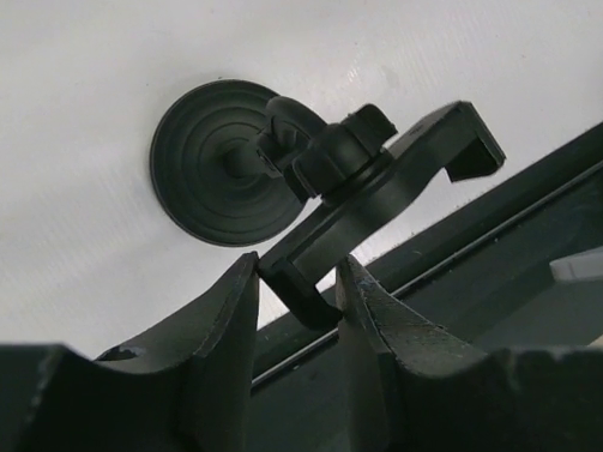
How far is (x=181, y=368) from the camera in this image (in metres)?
0.063

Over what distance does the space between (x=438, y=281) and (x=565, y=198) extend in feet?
0.455

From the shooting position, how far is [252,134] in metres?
0.318

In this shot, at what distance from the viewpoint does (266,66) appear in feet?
1.053

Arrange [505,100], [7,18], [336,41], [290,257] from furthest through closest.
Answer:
1. [505,100]
2. [336,41]
3. [7,18]
4. [290,257]

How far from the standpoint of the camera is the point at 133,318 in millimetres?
312

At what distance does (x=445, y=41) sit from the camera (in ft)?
1.171

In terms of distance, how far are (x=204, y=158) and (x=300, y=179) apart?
0.184 metres

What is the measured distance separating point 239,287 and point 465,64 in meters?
0.321

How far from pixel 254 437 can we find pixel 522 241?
0.855ft

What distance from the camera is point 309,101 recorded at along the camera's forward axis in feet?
1.088

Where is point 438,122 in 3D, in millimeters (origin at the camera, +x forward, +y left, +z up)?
(133, -39, 29)

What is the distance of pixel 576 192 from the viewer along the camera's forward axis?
0.401 metres

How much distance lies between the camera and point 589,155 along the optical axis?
40.4cm

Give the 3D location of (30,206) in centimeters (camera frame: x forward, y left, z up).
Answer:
(28.9, 16.8, 1.2)

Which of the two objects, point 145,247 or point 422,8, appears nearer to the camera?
point 145,247

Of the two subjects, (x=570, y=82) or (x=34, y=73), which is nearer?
(x=34, y=73)

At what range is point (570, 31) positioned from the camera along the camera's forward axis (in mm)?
388

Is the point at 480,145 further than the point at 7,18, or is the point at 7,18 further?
the point at 7,18

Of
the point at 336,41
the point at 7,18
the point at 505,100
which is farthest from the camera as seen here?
the point at 505,100

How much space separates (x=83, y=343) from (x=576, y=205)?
15.77 inches

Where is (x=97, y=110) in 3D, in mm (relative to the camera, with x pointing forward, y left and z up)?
(294, 129, 73)

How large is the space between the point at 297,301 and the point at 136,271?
0.209 m
